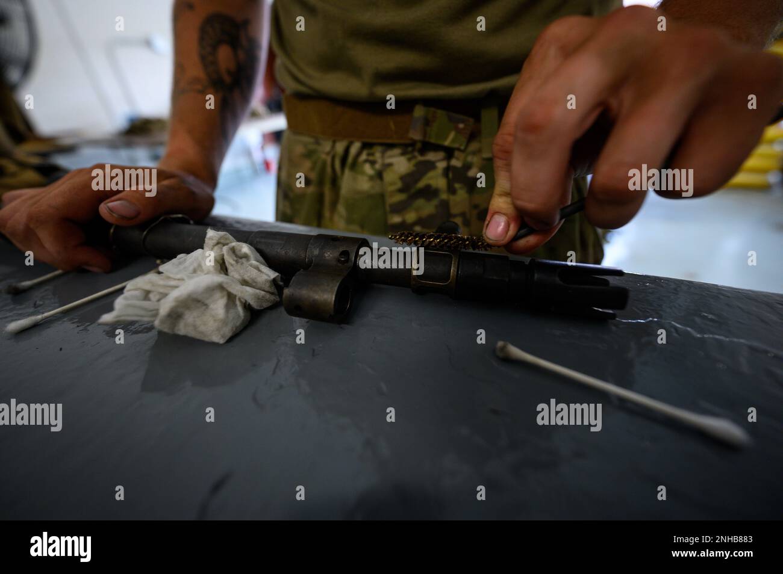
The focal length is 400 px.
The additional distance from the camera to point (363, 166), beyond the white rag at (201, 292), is 0.168 m.
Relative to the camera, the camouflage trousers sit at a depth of 0.396 m.
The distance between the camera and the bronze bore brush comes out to 0.277 m.
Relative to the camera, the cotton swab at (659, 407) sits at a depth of 0.193 m.
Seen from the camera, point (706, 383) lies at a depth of 0.213 m.
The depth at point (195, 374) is 0.227 m.
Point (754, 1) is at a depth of 0.240 m.
